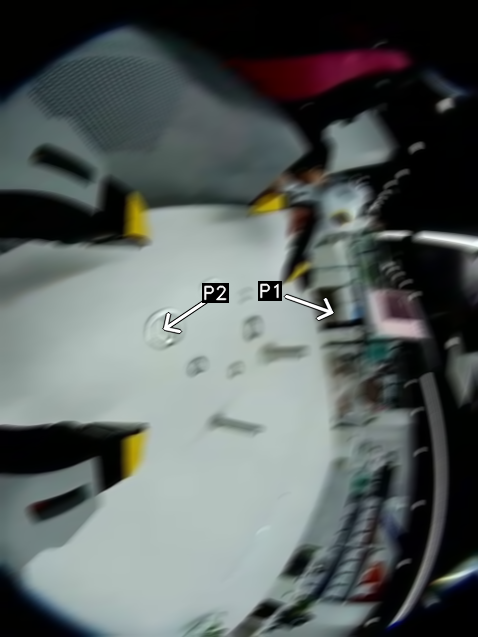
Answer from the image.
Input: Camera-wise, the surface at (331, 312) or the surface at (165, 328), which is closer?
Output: surface at (165, 328)
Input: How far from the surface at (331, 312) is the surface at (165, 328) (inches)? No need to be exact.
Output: 86
